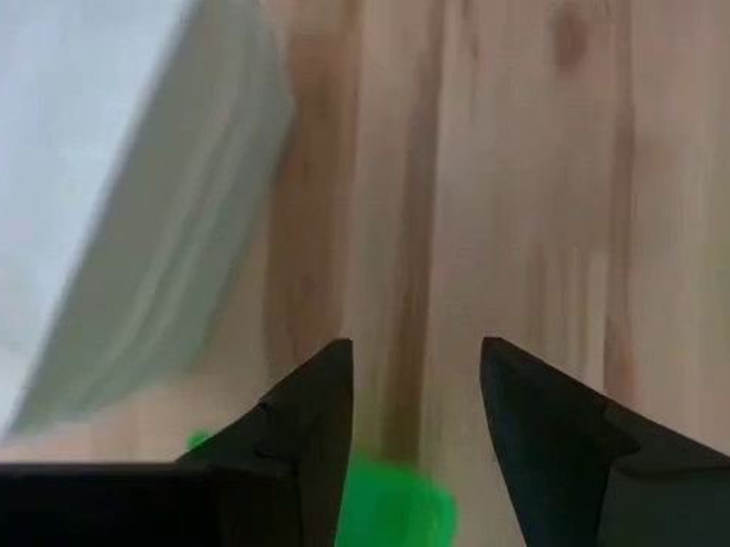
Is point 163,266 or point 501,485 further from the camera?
point 501,485

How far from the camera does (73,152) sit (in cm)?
25.4

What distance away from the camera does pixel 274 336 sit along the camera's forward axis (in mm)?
262

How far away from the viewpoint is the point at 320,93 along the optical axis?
0.882ft

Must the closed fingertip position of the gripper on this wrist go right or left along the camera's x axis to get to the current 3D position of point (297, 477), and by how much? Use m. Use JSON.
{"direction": "left", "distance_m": 0.021}

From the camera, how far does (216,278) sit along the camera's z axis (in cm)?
24.6

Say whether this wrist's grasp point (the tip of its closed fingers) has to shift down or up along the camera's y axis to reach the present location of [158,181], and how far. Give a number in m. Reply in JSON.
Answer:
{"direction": "up", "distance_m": 0.051}

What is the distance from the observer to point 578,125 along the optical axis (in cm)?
24.9

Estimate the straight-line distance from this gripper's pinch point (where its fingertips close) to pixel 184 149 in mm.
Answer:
120

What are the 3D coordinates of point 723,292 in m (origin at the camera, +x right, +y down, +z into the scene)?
(0.175, 0.009, 0.234)

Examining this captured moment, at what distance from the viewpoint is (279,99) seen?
236 mm

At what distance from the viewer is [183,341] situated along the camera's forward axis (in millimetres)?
239

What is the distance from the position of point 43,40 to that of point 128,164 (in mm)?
151

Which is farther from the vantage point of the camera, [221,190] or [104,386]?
[221,190]

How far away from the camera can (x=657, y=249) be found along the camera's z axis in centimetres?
23.9

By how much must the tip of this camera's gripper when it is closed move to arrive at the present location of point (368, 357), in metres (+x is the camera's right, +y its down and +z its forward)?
(-0.011, 0.024, 0.145)

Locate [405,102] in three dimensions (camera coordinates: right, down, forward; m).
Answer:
(0.021, -0.091, 0.262)

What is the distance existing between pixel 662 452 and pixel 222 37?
0.173 meters

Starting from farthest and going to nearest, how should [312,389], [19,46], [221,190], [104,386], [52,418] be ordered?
[19,46], [221,190], [104,386], [52,418], [312,389]

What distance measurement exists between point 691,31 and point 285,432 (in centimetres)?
29.1

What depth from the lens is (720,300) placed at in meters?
0.234

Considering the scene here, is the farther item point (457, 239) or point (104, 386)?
point (457, 239)

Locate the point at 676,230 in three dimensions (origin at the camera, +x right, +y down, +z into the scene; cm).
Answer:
(15.4, -2.2, 23.9)

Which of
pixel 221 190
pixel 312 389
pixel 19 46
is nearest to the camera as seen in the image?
pixel 312 389

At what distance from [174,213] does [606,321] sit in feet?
0.668

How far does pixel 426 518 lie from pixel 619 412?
194 mm

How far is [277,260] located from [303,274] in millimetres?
16
